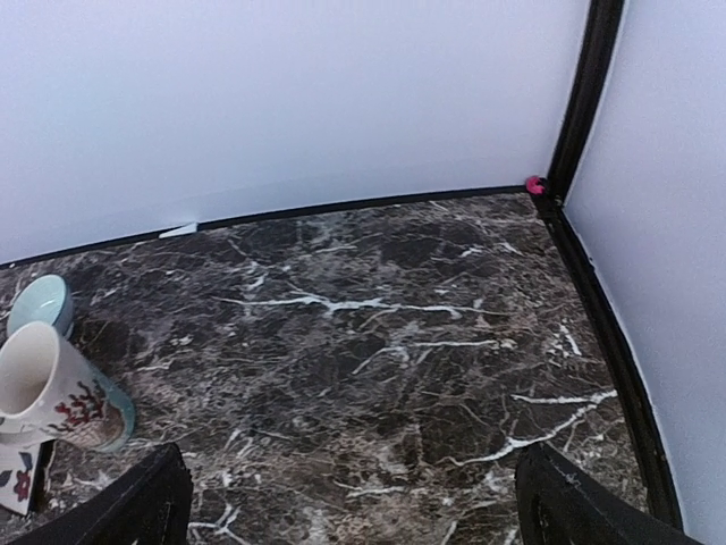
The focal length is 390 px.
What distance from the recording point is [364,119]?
1.454 feet

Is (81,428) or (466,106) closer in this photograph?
(81,428)

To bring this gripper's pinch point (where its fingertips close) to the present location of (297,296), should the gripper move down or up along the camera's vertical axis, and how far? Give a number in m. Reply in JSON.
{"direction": "up", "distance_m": 0.026}

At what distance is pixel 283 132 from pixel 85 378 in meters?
0.35

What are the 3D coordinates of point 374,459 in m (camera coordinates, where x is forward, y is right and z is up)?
(0.317, 0.020, -0.164)

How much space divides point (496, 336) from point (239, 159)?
37.1 cm

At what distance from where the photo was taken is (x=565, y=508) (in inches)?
2.67

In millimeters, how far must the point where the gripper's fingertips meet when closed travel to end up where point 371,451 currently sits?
252

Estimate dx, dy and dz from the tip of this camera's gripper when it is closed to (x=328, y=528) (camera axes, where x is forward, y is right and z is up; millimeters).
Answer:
(188, -21, -164)

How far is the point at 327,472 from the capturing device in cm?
31.2

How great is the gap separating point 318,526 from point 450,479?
121 mm

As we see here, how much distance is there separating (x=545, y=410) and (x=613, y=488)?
0.11 meters

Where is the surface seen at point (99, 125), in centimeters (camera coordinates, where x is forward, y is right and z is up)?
(39.7, -32.1, 18.7)

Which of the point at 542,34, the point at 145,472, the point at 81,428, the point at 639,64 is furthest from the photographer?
the point at 542,34

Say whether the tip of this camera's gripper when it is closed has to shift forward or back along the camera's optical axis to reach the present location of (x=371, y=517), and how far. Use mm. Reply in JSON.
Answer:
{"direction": "forward", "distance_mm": 191}

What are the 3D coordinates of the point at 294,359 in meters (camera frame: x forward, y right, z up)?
(0.383, -0.058, -0.087)

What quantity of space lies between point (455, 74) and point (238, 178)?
1.001ft

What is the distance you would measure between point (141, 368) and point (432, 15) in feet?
1.64

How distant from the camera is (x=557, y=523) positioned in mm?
73

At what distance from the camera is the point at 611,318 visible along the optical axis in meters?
0.40

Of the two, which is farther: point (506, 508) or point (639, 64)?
point (639, 64)

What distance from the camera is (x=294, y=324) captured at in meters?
0.41

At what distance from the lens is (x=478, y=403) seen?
0.34m

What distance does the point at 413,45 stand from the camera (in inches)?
14.61

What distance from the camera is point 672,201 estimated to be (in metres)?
0.30

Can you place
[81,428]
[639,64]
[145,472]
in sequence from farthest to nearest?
1. [639,64]
2. [81,428]
3. [145,472]

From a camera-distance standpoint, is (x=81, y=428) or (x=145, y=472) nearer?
(x=145, y=472)
